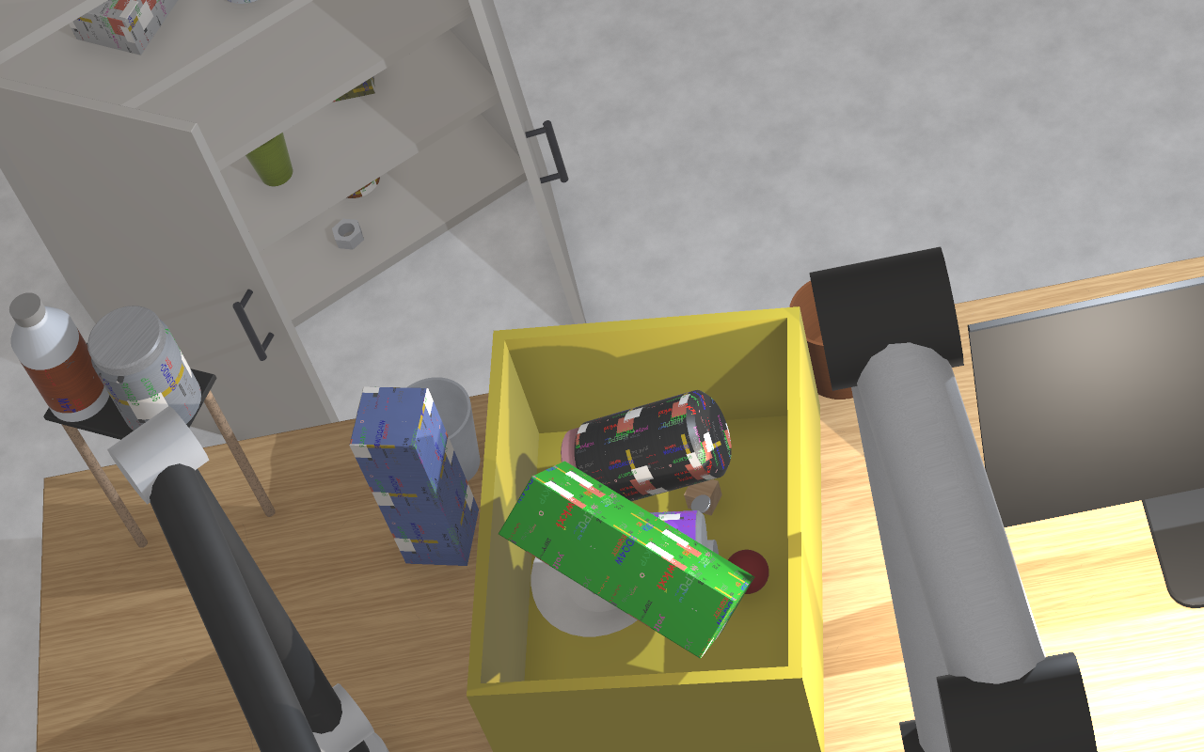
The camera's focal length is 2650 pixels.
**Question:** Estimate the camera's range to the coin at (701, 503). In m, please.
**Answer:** 2.5 m

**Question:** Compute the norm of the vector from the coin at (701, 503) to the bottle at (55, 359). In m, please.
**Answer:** 0.6 m

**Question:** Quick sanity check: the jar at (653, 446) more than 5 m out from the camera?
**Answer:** No

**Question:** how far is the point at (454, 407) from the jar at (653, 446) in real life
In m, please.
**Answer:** 0.3 m

